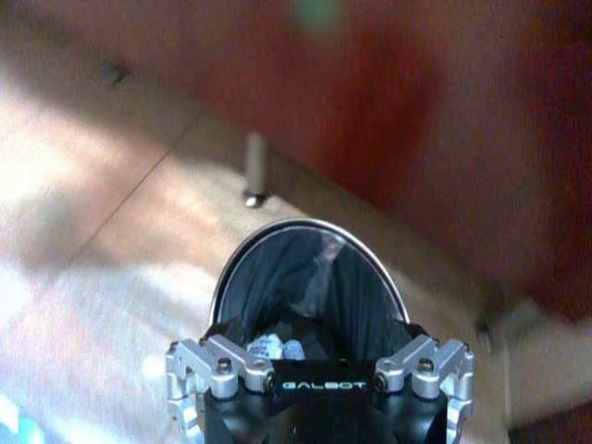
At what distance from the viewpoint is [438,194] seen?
1.664ft

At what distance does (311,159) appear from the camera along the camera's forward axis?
58.2 cm

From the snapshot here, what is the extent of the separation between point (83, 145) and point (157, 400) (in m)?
0.549

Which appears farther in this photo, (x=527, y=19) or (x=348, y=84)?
(x=348, y=84)

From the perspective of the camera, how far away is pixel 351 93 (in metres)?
0.481

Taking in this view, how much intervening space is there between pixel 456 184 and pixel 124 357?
65.0cm

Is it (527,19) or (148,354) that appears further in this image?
(148,354)

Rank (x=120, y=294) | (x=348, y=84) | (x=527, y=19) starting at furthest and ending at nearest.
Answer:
(x=120, y=294) → (x=348, y=84) → (x=527, y=19)

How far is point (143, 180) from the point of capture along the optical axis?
0.767 meters

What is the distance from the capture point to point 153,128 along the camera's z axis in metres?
0.849

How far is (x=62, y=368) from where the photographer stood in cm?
55.3

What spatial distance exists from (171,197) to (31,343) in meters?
0.347

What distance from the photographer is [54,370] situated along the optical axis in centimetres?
54.9

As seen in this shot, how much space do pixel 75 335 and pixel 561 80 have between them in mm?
837

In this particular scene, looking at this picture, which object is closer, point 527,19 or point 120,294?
point 527,19

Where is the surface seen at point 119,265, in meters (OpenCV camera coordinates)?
(-0.396, 0.060, 0.664)

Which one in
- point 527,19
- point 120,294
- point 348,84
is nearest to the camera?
point 527,19

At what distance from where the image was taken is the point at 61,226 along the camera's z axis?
0.676 meters

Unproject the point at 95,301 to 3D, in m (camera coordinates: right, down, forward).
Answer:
(-0.418, 0.111, 0.617)

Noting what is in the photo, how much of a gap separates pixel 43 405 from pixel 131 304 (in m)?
0.181

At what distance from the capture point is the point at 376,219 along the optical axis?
81.7 centimetres

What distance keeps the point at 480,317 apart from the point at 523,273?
0.789ft

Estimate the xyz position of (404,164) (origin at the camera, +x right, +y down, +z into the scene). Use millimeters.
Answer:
(179, -82, 505)
